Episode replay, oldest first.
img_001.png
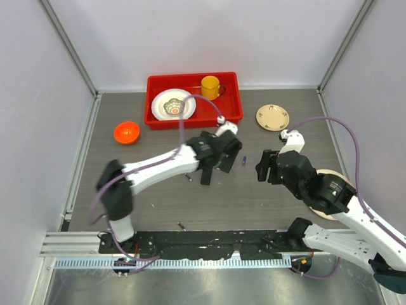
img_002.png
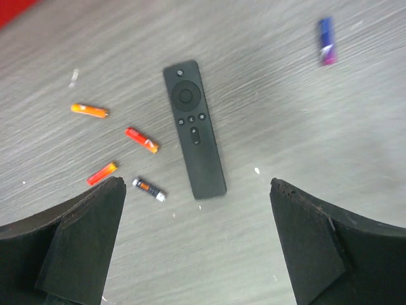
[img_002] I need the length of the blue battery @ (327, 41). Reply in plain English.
Roughly 4.4 centimetres.
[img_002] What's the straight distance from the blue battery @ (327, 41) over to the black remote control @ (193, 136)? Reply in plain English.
~16.0 centimetres
